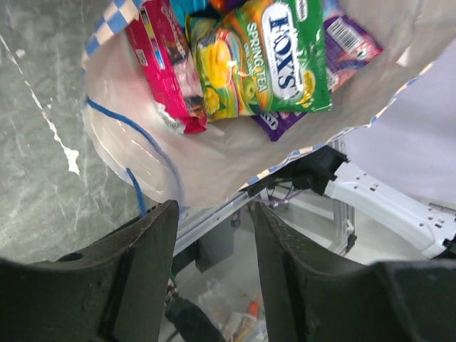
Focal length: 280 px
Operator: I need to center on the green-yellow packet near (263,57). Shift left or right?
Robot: right
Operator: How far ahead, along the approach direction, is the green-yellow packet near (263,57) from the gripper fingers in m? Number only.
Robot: 0.227
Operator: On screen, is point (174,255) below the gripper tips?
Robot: Yes
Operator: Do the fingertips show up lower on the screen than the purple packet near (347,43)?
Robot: Yes
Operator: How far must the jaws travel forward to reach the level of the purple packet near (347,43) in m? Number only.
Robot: 0.232
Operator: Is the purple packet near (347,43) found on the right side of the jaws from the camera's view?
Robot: Yes
